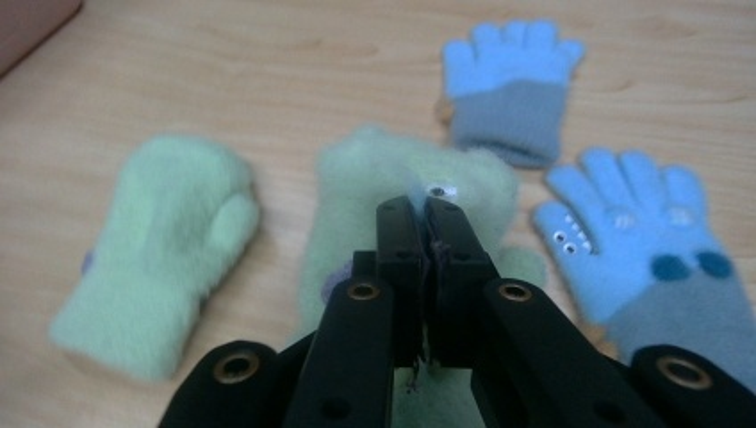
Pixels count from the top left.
- In the picture, if the fluffy blue knitted glove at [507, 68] slid a little to the right, would the sideways gap between the fluffy blue knitted glove and the plain green mitten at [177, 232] widen?
= yes
- When passing the plain green mitten over to the fluffy blue knitted glove, does the object travel leftward in the photo?
= no
- Reading the photo as a north-up map, which of the plain green mitten or the fluffy blue knitted glove would you reach first when walking in from its southern edge?
= the plain green mitten
